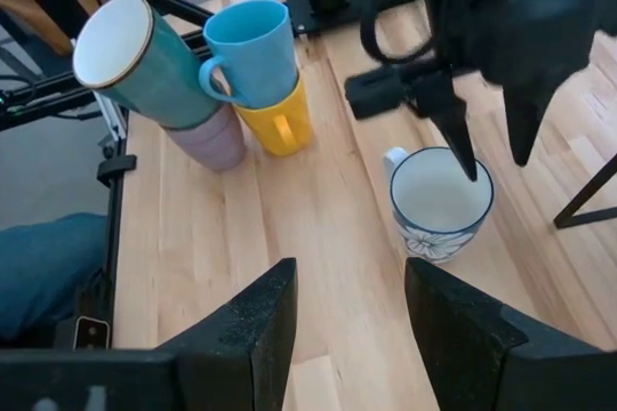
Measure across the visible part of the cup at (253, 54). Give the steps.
Real span: about 8.3 cm
Edge pixels: (213, 54), (294, 54)
Apparent span = 294 - 213 = 81 px
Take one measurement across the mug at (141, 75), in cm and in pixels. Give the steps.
Real span: about 8.3 cm
Edge pixels: (116, 101), (179, 38)
Apparent span = sqrt((179 - 116)^2 + (101 - 38)^2) = 89 px
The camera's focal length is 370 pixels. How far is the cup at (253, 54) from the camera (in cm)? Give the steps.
Distance from the camera = focal length * real span / apparent span = 370 * 8.3 / 81 = 37.9 cm
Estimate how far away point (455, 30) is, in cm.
21.8
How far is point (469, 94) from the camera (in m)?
0.488
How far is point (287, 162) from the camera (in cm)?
49.2
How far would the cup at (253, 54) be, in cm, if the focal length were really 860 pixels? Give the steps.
Distance from the camera = focal length * real span / apparent span = 860 * 8.3 / 81 = 88.1 cm
